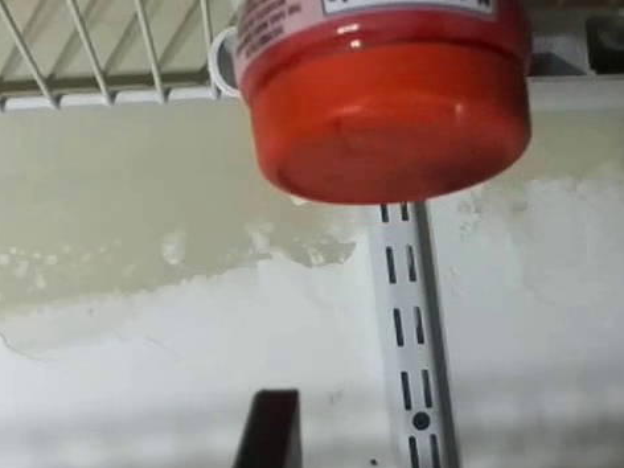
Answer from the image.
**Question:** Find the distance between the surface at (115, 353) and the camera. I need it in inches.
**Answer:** 18.7 in

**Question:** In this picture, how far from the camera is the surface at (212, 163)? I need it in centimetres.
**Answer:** 49.8 cm

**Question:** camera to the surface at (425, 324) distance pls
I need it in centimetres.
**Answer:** 47.3 cm

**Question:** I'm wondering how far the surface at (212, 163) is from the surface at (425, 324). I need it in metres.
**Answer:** 0.135 m

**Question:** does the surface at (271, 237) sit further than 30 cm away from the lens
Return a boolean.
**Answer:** True

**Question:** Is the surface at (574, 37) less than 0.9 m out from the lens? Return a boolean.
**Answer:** True

